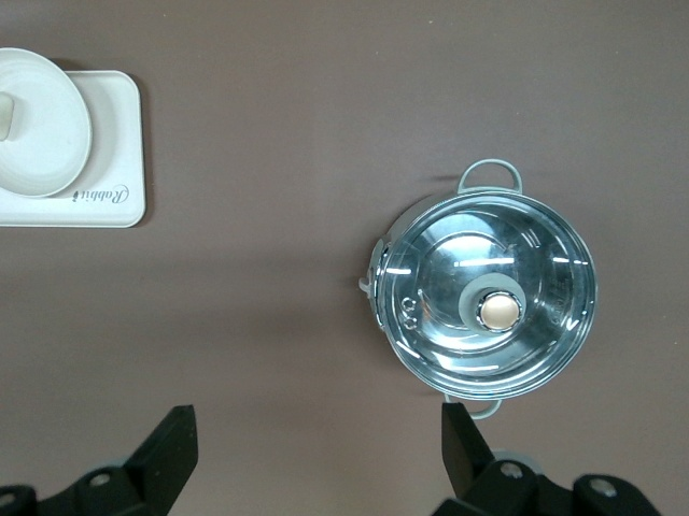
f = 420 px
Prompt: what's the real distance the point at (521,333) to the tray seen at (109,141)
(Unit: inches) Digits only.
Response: 24.8

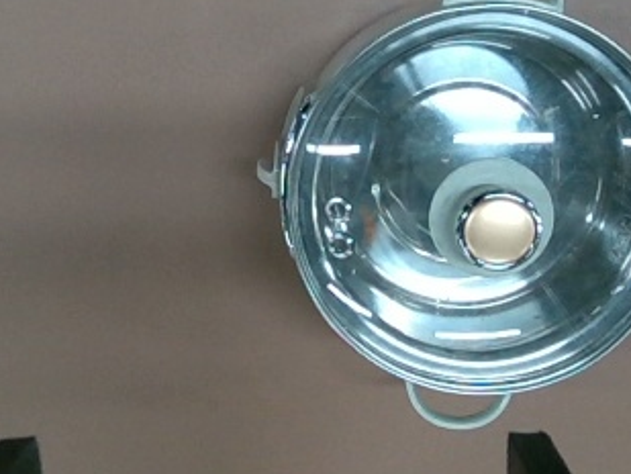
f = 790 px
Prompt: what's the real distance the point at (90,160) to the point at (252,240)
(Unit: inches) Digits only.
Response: 5.5

